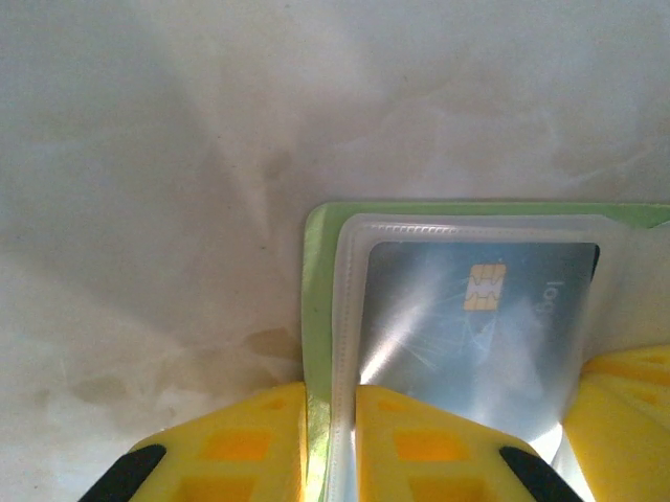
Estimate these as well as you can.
Operator: In this picture, how far from the camera is the spot at column 34, row 237? Use mm.
Robot: 71mm
Operator: In this picture, how far from the camera is the spot at column 247, row 243? Use mm.
Robot: 79mm
Operator: In this picture, how far from the camera is the spot at column 22, row 175? Use mm.
Robot: 67mm
Operator: In this picture, how far from the camera is the spot at column 367, row 23? Use mm.
Robot: 69mm
